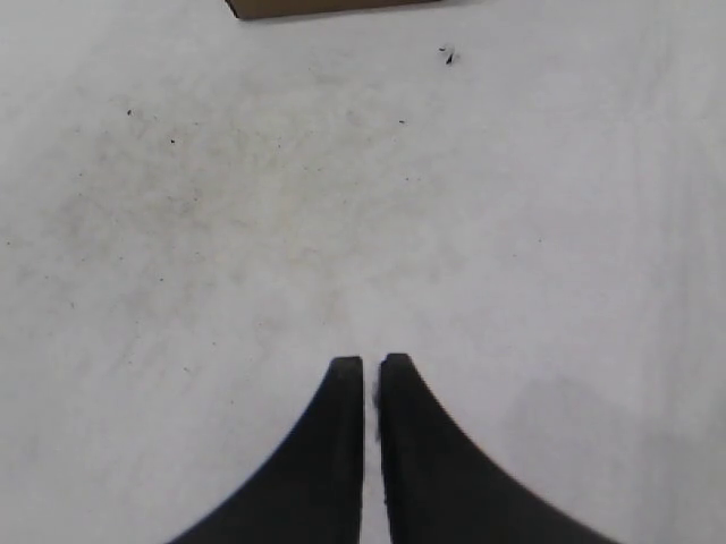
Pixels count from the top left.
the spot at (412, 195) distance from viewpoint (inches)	10.3
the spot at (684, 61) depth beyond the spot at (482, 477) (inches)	7.1
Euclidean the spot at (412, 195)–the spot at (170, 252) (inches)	5.0
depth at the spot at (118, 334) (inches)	10.4
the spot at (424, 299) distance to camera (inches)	8.9
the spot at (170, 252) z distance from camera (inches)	11.2
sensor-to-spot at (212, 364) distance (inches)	9.4
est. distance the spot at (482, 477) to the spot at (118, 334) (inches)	9.0
